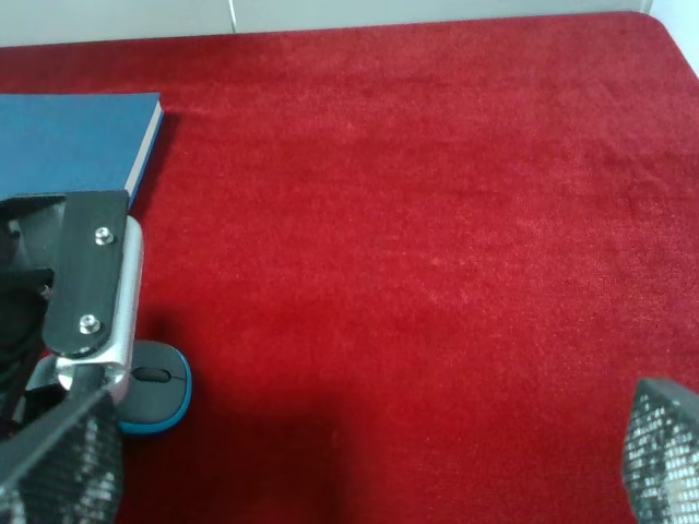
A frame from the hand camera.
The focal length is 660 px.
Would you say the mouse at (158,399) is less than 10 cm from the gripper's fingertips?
No

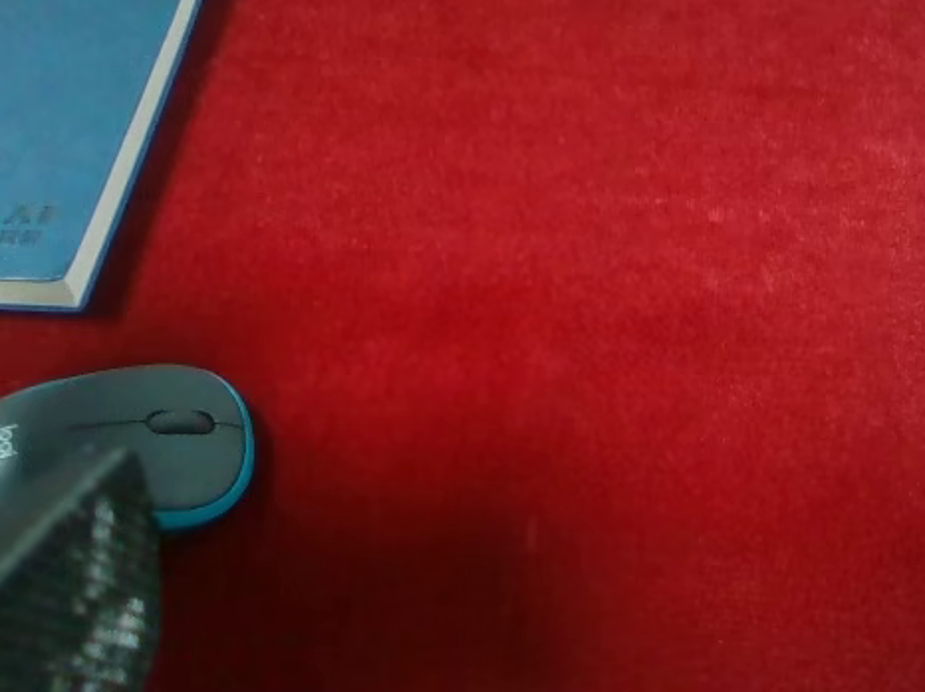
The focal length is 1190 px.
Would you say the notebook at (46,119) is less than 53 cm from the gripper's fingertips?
Yes

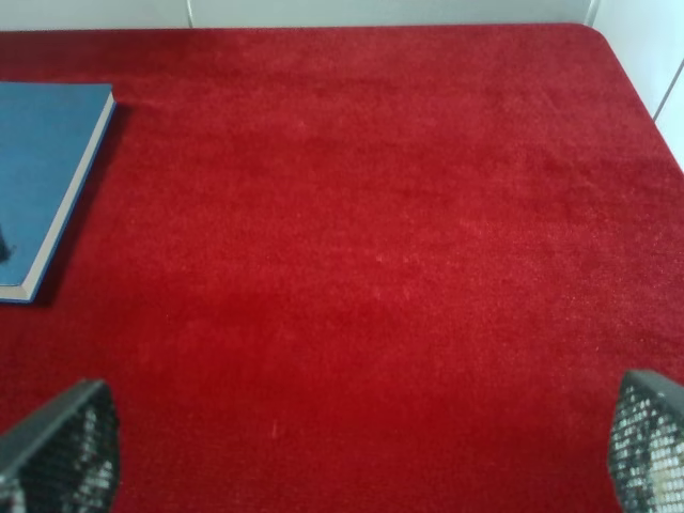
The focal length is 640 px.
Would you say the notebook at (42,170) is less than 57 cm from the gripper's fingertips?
Yes

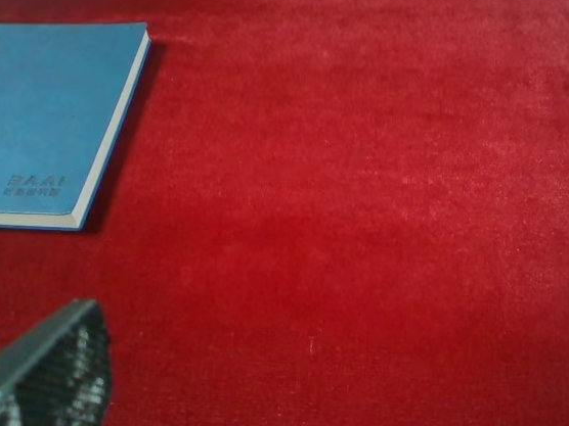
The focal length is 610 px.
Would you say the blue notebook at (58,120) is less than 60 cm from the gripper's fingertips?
Yes

